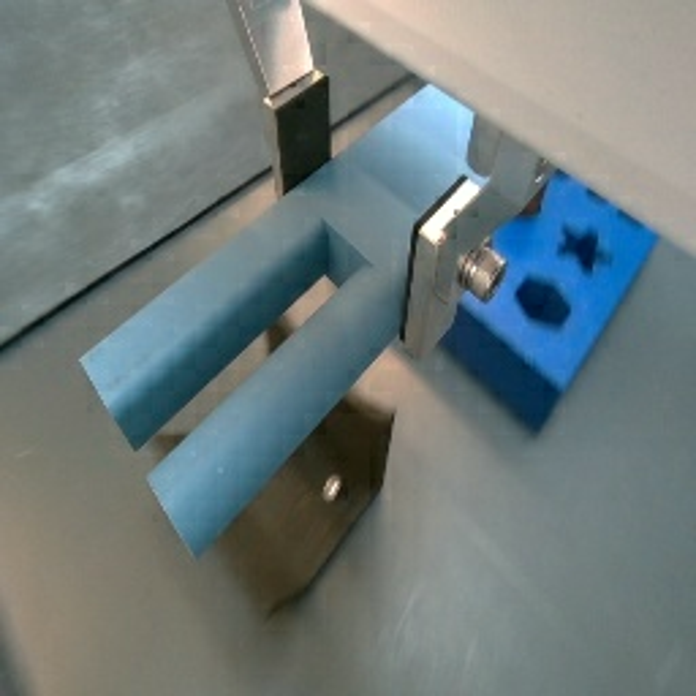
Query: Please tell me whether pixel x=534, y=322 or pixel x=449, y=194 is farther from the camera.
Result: Pixel x=534, y=322
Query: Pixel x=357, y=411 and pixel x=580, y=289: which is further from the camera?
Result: Pixel x=580, y=289
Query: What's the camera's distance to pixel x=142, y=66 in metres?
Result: 0.421 m
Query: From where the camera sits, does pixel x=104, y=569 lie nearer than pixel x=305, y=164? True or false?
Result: False
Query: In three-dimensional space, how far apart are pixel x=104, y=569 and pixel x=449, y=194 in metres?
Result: 0.285 m
